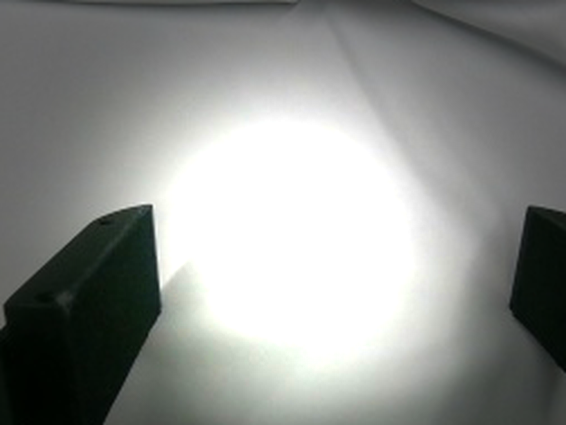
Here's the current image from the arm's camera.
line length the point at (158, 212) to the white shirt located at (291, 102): 4.5 cm
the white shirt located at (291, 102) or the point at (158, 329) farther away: The white shirt located at (291, 102)
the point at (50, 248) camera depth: 11.2 cm
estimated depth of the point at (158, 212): 11.7 cm
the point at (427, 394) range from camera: 9.8 cm
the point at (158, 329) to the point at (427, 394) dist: 5.7 cm
